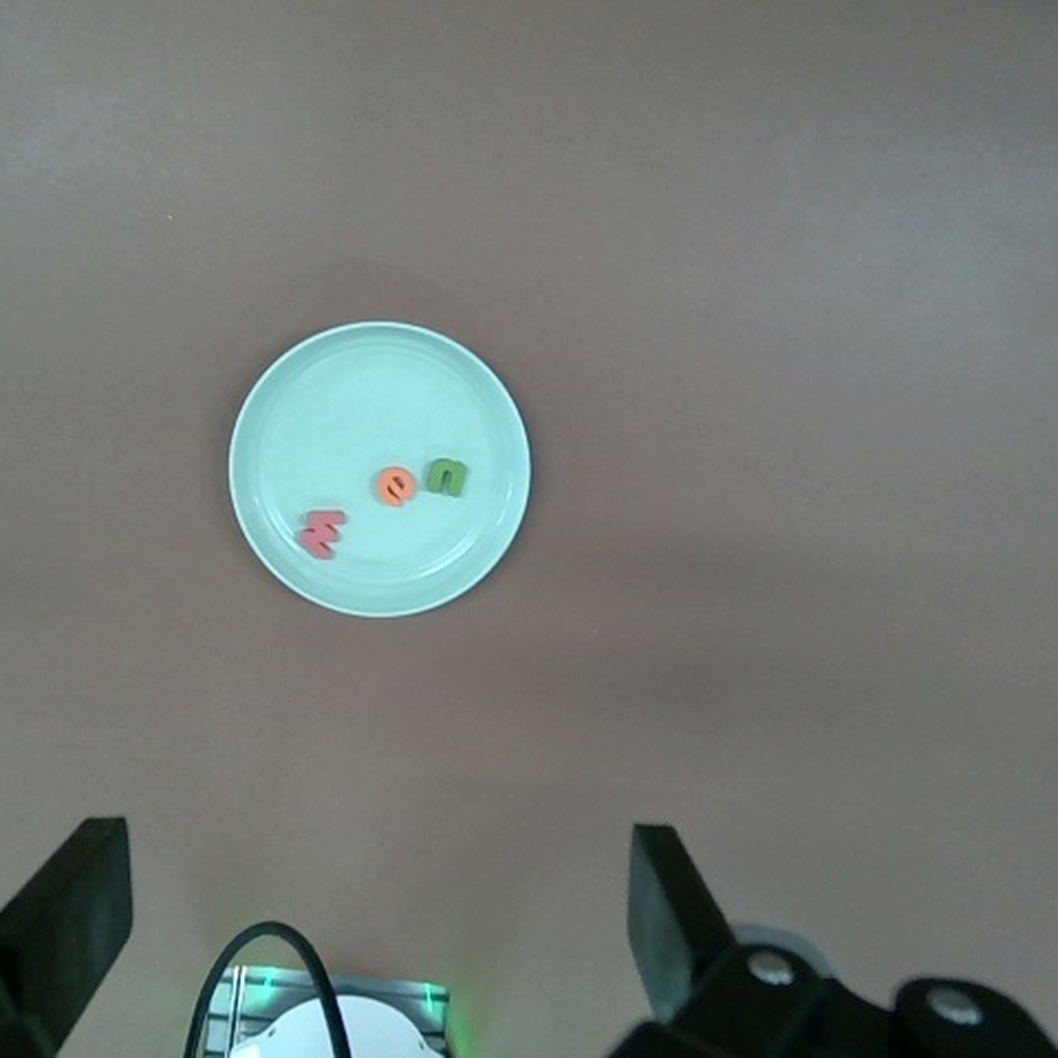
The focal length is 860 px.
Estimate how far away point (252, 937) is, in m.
0.68
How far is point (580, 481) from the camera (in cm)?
59.8
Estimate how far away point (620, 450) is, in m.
0.59
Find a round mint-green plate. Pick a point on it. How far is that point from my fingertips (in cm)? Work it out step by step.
Where the fingertips would meet: at (387, 843), depth ≈ 16.4 cm
Round mint-green plate: at (366, 397), depth ≈ 56.9 cm
Ahead = object depth − fingertip depth = 56.9 − 16.4 = 40.5 cm
Right of the fingertips ≈ -4.0 cm
Down from the fingertips ≈ -14.9 cm
Total distance = √(ahead² + right² + down²) = √(40.5² + (-4.0)² + (-14.9)²) = 43.3 cm
